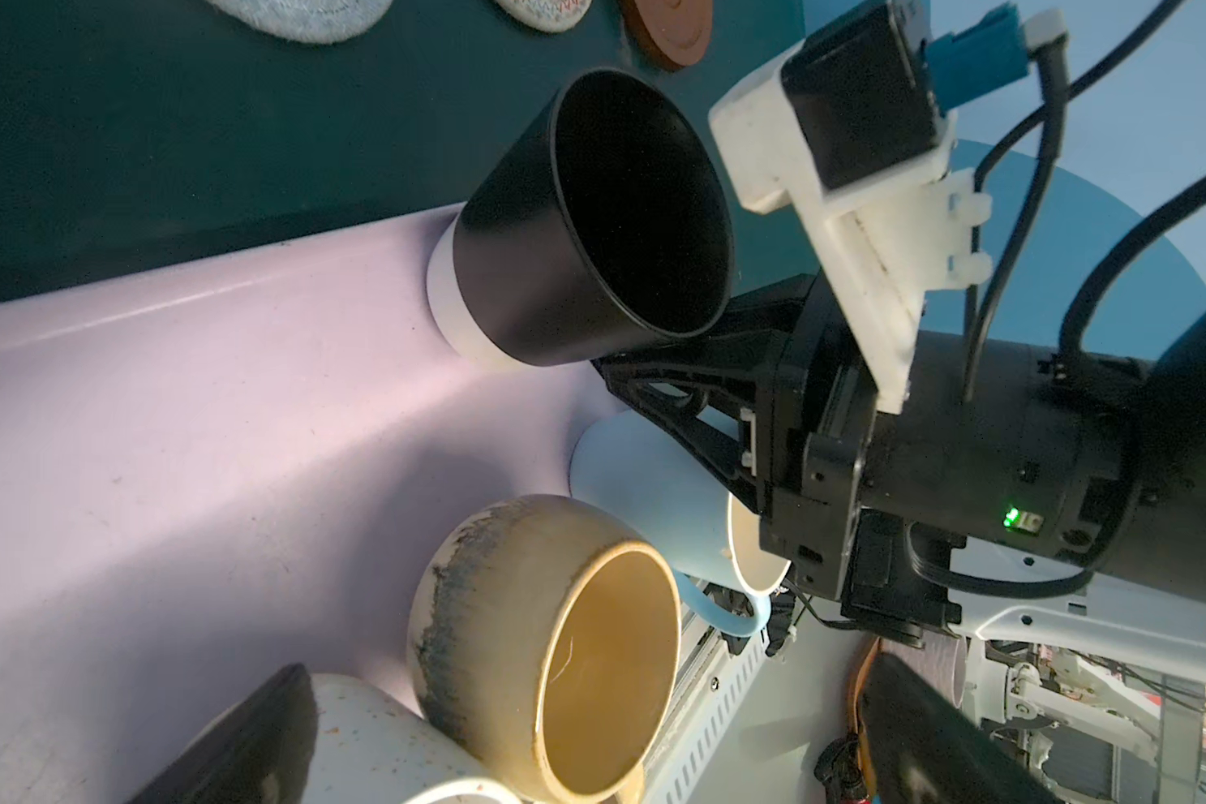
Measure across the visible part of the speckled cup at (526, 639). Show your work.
Physical size: about 11.1 cm
Edge pixels: (414, 597), (669, 694)
Size in pixels = sqrt((669 - 414)^2 + (694 - 597)^2) = 273 px
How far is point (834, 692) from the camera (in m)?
0.623
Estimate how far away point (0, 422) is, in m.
0.141
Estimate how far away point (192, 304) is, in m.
0.172
